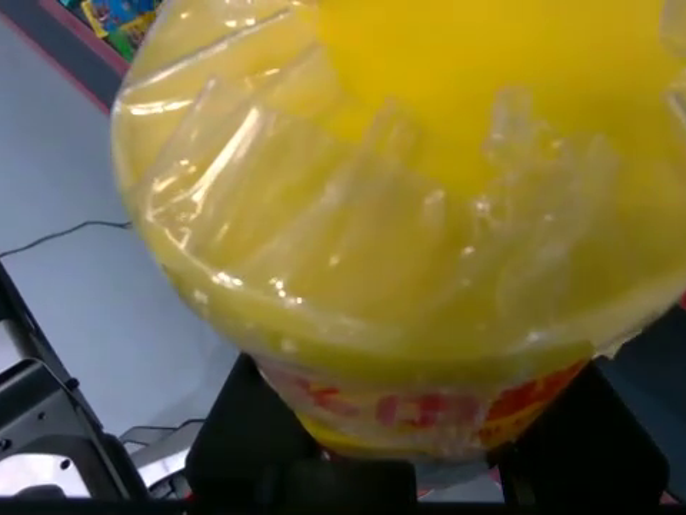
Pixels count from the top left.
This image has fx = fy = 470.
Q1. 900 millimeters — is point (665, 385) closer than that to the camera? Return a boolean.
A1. True

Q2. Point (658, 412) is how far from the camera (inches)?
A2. 23.1 inches.

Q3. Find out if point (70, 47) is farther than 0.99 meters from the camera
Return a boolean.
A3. True

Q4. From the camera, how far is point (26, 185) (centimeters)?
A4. 141.9 centimeters.

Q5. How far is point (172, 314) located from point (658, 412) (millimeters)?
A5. 1076 millimeters.

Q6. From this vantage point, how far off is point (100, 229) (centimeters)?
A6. 137.0 centimeters.

